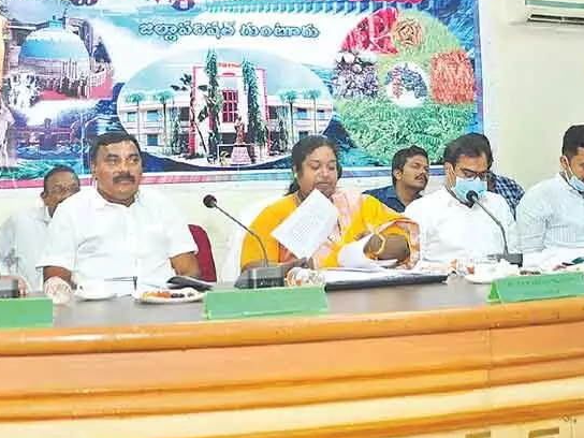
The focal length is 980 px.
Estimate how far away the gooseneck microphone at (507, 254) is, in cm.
326.8
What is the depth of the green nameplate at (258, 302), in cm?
214.8
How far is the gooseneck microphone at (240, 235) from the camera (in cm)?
278.3
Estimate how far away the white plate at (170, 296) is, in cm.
260.4
